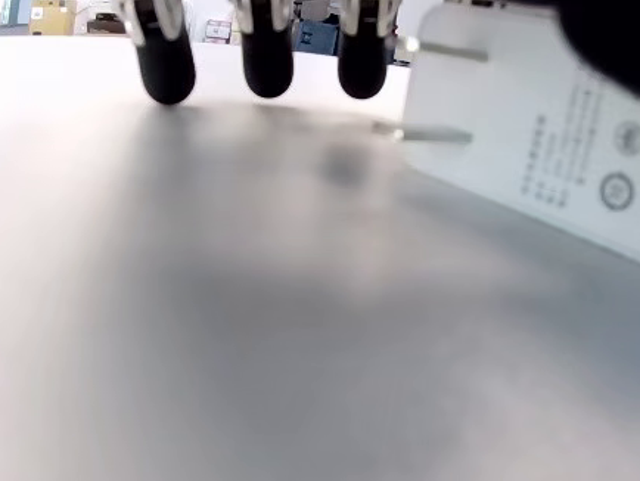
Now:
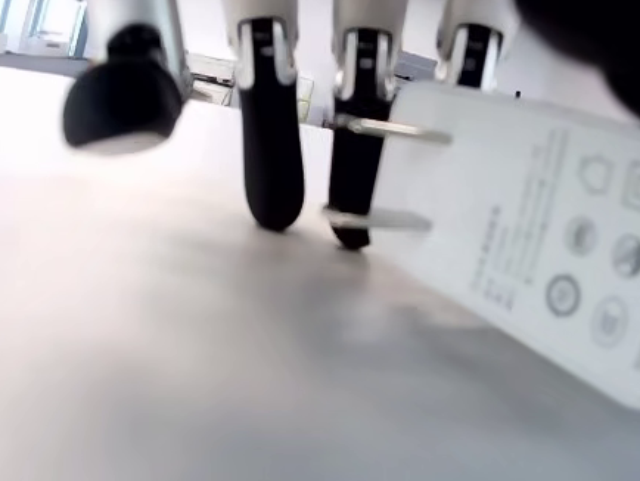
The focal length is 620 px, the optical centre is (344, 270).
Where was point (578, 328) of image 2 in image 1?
[634, 219]
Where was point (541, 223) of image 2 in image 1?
[591, 128]
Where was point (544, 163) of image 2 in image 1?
[588, 73]
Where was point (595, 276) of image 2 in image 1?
out of view
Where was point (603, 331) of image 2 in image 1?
out of view
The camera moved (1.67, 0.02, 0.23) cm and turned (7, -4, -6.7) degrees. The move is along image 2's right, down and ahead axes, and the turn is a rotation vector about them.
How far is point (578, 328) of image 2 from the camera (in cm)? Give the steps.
In image 1: (634, 219)
Lens distortion: too large to triangulate
Depth ≈ 7.3 cm
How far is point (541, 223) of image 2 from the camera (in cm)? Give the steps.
In image 1: (591, 128)
Lens distortion: too large to triangulate
Depth ≈ 7.8 cm
